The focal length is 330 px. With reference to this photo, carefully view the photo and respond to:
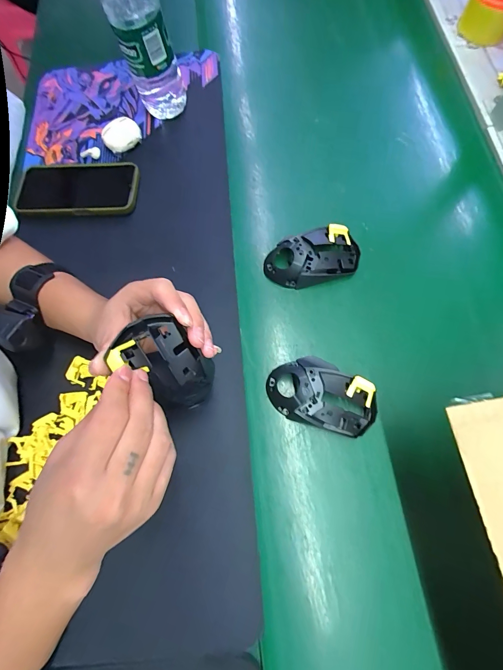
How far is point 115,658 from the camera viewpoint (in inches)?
11.69

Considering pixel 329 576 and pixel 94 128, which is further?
pixel 94 128

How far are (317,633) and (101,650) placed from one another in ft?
0.65

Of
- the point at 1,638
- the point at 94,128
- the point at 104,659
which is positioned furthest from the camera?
the point at 94,128

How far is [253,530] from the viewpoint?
326mm

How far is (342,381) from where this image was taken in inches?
13.56

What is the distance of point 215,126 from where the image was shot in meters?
0.47

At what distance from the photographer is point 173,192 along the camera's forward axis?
42.1 cm

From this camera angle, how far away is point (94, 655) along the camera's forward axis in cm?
29.7

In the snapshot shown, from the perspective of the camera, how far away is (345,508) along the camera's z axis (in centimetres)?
33.1

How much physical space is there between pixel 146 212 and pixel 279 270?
7.53 inches

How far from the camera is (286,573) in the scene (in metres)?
0.31

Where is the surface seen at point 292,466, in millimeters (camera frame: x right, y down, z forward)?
(43, 138, 345)

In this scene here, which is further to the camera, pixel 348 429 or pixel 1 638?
pixel 348 429

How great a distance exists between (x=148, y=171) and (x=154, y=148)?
0.05 m

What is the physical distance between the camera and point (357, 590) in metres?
0.31

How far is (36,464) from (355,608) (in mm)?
340

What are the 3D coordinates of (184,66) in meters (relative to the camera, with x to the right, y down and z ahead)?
(-0.106, -0.426, 0.519)

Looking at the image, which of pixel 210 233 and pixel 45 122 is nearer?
pixel 210 233

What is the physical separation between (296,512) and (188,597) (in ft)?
0.42

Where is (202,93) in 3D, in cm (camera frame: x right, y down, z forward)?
(-7.6, -37.0, 50.1)

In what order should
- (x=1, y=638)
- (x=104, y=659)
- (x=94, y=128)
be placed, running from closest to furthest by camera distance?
(x=1, y=638) < (x=104, y=659) < (x=94, y=128)

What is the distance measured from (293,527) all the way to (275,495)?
0.03m
